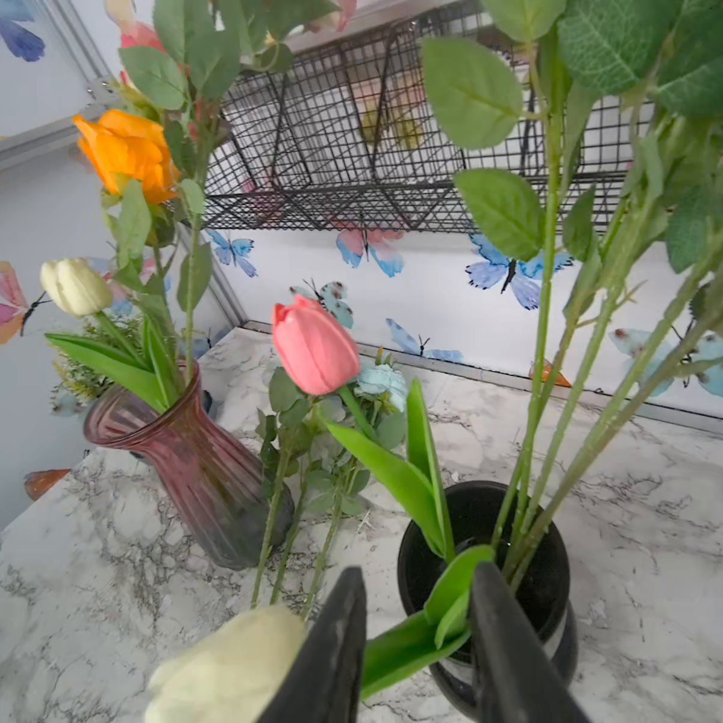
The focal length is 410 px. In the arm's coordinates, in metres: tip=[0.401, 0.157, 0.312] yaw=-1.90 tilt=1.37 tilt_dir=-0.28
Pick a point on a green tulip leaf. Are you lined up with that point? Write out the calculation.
Green tulip leaf: pixel (445, 602)
Where the gripper would land, going straight down: below the image
Gap right in the image ≈ -0.001 m
Gap up in the image ≈ 0.027 m
Image right, in the arm's axes = (cos(yaw), sin(yaw)) = (cos(-1.90), sin(-1.90)) = (-0.323, -0.946)
Image up, in the arm's axes = (-sin(yaw), cos(yaw)) = (0.946, -0.323)
Move = gap right × image right + gap up × image up = -0.001 × (-0.323, -0.946) + 0.027 × (0.946, -0.323) = (0.026, -0.008) m
Target = tip + move = (0.401, 0.157) + (0.026, -0.008) = (0.427, 0.149) m
Distance to move = √(0.026² + (-0.008)²) = 0.027 m
Lined up (within 0.02 m)? 0.027 ≥ 0.02, so no
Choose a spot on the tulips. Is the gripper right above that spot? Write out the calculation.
Tulips: pixel (315, 344)
Where the gripper would land, going straight down: below the image
Gap right in the image ≈ -0.044 m
Gap up in the image ≈ 0.104 m
Image right, in the arm's axes = (cos(yaw), sin(yaw)) = (cos(-1.90), sin(-1.90)) = (-0.323, -0.946)
Image up, in the arm's axes = (-sin(yaw), cos(yaw)) = (0.946, -0.323)
Move = gap right × image right + gap up × image up = -0.044 × (-0.323, -0.946) + 0.104 × (0.946, -0.323) = (0.113, 0.008) m
Target = tip + move = (0.401, 0.157) + (0.113, 0.008) = (0.514, 0.165) m
Distance to move = √(0.113² + 0.008²) = 0.113 m
Lined up (within 0.02 m)? 0.113 ≥ 0.02, so no
